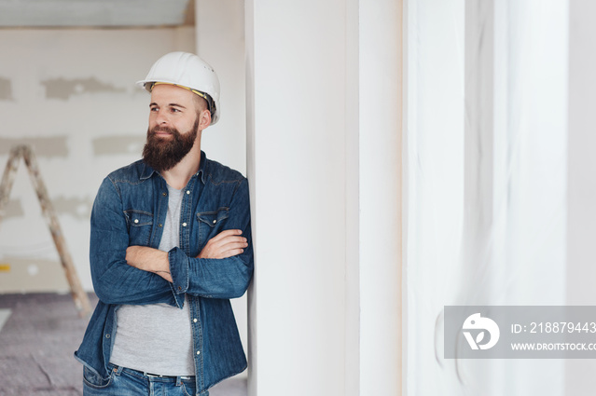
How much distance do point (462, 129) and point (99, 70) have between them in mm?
5646

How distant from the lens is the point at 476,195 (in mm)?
1138

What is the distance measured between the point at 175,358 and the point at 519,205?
0.98 m

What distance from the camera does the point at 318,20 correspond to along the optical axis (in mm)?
1474

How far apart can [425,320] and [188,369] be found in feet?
2.19

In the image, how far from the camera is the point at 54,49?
614 centimetres

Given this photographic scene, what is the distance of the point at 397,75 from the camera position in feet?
4.27

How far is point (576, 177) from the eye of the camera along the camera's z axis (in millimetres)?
875

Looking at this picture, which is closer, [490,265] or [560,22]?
[560,22]

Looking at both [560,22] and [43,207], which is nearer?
[560,22]

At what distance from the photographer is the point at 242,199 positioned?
162cm

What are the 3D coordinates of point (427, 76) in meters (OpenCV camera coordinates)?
(0.27, -0.25, 1.23)

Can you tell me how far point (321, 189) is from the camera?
4.91 feet

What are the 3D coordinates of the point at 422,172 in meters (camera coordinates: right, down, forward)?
(0.26, -0.05, 1.25)

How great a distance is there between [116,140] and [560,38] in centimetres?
577

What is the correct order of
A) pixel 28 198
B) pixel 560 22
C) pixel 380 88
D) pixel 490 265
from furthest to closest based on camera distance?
pixel 28 198, pixel 380 88, pixel 490 265, pixel 560 22

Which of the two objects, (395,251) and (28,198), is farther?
(28,198)

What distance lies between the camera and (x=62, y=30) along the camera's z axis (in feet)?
20.0

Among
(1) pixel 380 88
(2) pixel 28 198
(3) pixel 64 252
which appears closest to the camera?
(1) pixel 380 88

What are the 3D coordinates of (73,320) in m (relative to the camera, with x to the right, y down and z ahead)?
(-1.95, 1.07, 5.12)

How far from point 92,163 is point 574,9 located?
590cm

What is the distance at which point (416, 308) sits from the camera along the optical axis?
1262 millimetres

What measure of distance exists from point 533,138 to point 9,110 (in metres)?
6.25
